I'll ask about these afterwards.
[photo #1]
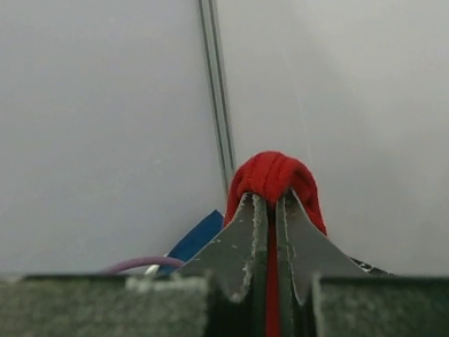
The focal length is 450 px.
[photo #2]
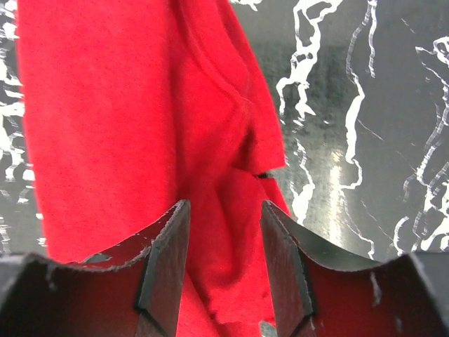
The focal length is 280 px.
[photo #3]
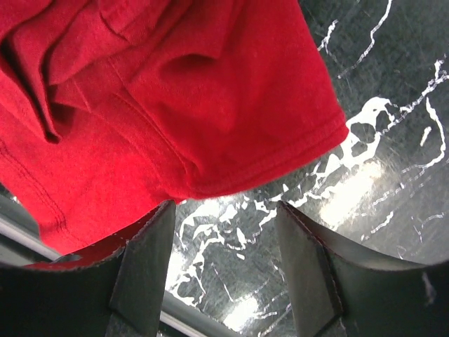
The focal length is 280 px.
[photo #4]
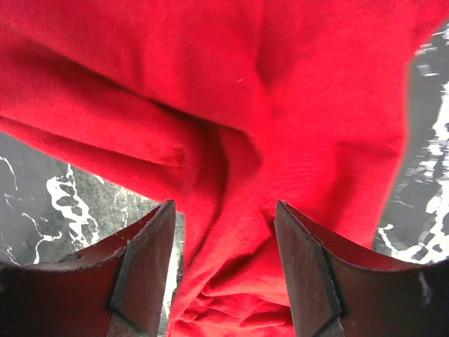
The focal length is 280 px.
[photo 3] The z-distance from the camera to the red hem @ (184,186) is 6.8 inches.
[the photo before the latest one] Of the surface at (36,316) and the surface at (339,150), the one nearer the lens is the surface at (36,316).
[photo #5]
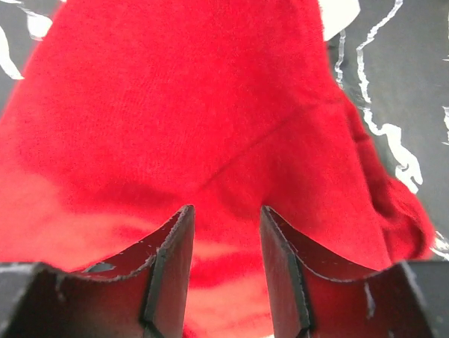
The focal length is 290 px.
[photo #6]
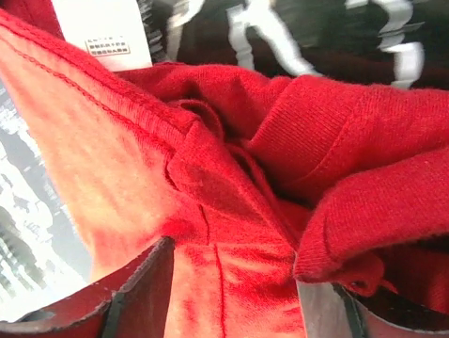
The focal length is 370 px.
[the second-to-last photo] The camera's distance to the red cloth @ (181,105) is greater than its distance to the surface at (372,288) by 4.4 inches.
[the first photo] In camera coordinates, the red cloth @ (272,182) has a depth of 5.1 inches.
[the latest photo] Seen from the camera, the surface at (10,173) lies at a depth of 9.9 inches.
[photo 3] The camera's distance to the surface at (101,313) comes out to 2.5 inches.
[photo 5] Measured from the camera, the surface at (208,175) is 6.3 inches away.
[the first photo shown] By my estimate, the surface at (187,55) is 37.1 inches from the camera.
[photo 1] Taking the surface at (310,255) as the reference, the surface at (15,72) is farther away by 24.2 inches.
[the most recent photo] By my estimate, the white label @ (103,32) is 5.5 inches from the camera.
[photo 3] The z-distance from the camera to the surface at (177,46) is 5.1 inches.
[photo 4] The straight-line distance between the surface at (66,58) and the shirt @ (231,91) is 3.7 inches.
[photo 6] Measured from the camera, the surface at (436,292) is 4.1 inches away.
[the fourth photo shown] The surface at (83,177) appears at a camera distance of 8.0 inches.
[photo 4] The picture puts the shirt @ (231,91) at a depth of 6.2 inches.
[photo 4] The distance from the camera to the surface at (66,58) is 5.9 inches.
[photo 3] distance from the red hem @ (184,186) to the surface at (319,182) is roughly 3.4 inches
